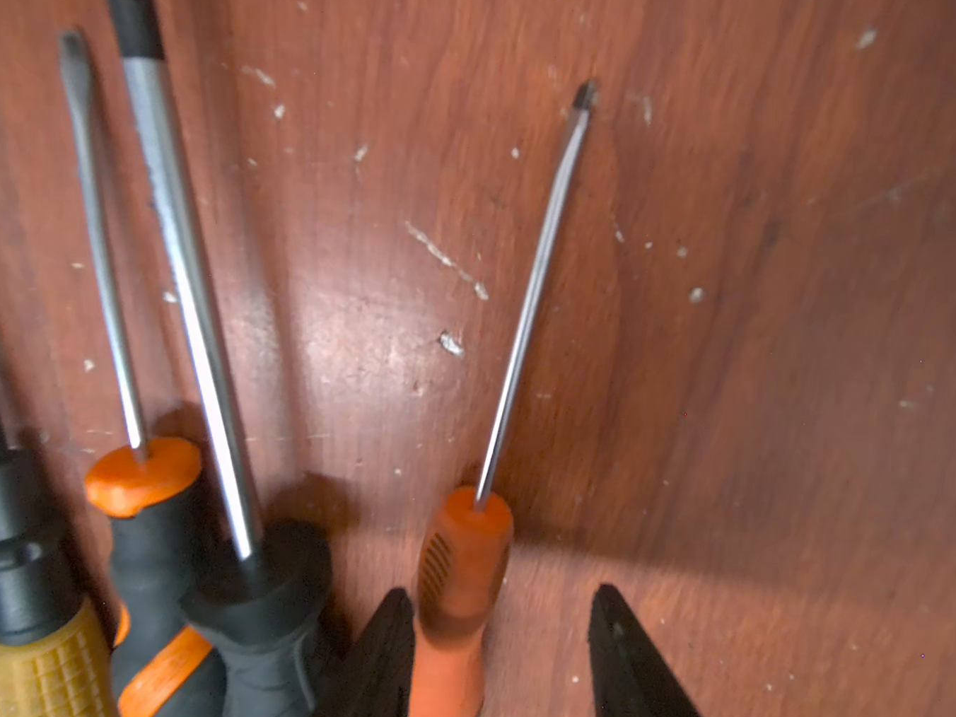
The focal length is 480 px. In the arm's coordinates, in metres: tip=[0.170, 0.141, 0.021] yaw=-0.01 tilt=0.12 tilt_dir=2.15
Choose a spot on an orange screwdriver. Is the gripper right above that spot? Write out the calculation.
Orange screwdriver: pixel (464, 574)
Going straight down, the gripper lands at: (518, 563)
Offset right in the picture ~ -0.010 m
Offset up in the picture ~ 0.011 m, after correcting for the viewing angle (in raw pixels, the point is below the landing spot)
Picture right, in the arm's axes = (cos(yaw), sin(yaw)) = (cos(-0.01), sin(-0.01)) = (1.000, -0.010)
Picture up, in the arm's axes = (-sin(yaw), cos(yaw)) = (0.010, 1.000)
Move = offset right * picture right + offset up * picture up = -0.010 * (1.000, -0.010) + 0.011 * (0.010, 1.000) = (-0.010, 0.011) m
Goal = tip + move = (0.170, 0.141) + (-0.010, 0.011) = (0.160, 0.152) m
Distance to move = sqrt((-0.010)**2 + 0.011**2) = 0.015 m
Lined up (within 0.02 m)? 0.015 < 0.02, so yes
